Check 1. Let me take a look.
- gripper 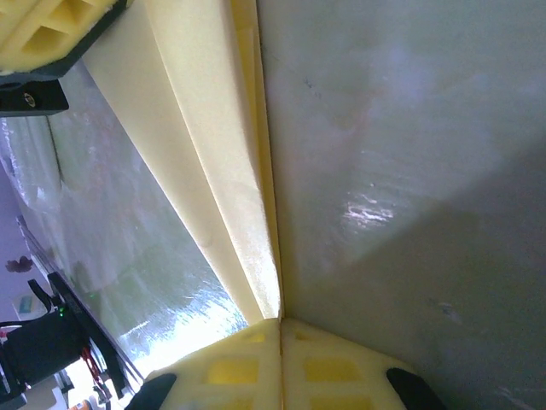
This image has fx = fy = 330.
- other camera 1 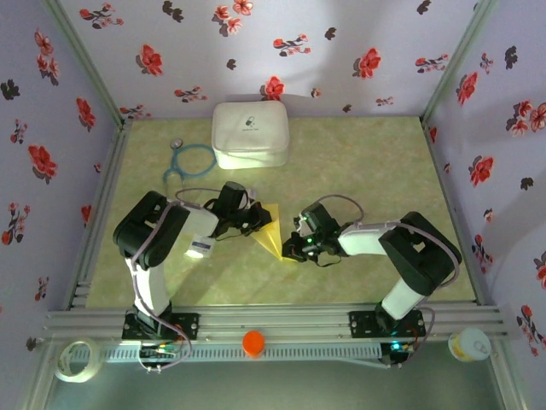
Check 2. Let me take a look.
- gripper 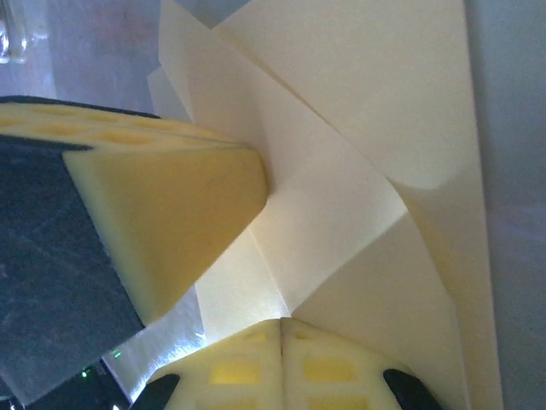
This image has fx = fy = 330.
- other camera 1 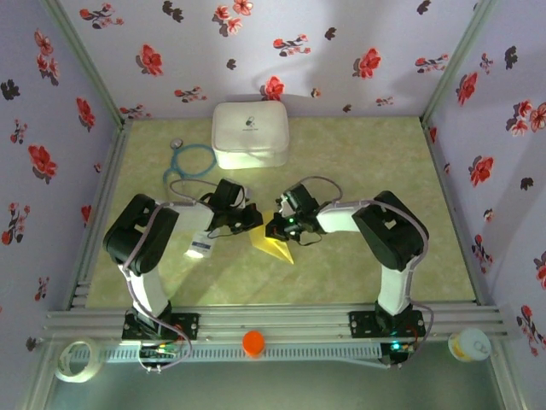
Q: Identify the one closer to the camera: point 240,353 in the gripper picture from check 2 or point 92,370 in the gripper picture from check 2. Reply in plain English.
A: Comparing how far point 240,353 in the gripper picture from check 2 and point 92,370 in the gripper picture from check 2 are from the camera, the nearer is point 240,353 in the gripper picture from check 2.
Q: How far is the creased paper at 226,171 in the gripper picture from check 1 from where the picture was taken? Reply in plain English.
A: The scene depth at the creased paper at 226,171 in the gripper picture from check 1 is 8.7 cm.
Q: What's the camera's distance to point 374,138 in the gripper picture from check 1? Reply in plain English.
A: In camera coordinates, point 374,138 in the gripper picture from check 1 has a depth of 5.6 cm.
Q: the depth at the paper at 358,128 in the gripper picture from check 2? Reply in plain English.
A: Measured from the camera, the paper at 358,128 in the gripper picture from check 2 is 6.1 cm away.
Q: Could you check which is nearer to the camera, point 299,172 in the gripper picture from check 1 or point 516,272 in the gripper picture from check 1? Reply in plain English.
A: Point 299,172 in the gripper picture from check 1 and point 516,272 in the gripper picture from check 1 differ in depth, and the closer of them is point 516,272 in the gripper picture from check 1.
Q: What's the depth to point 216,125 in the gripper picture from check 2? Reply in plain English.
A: Point 216,125 in the gripper picture from check 2 lies at roughly 9.2 cm from the camera.
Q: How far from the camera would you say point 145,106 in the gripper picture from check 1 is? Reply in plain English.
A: Point 145,106 in the gripper picture from check 1 lies at roughly 10.9 cm from the camera.
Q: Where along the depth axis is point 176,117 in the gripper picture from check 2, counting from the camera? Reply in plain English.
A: From the lens, point 176,117 in the gripper picture from check 2 is about 10.6 cm away.
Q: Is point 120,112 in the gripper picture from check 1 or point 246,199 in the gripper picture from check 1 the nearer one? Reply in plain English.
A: Measured from the camera, the closer of point 120,112 in the gripper picture from check 1 and point 246,199 in the gripper picture from check 1 is point 246,199 in the gripper picture from check 1.
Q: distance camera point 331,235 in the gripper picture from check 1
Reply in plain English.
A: From where the picture was taken, point 331,235 in the gripper picture from check 1 is about 7.0 cm away.
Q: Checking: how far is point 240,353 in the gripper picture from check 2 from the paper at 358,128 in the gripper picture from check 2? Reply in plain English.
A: The direct distance between point 240,353 in the gripper picture from check 2 and the paper at 358,128 in the gripper picture from check 2 works out to 5.3 cm.
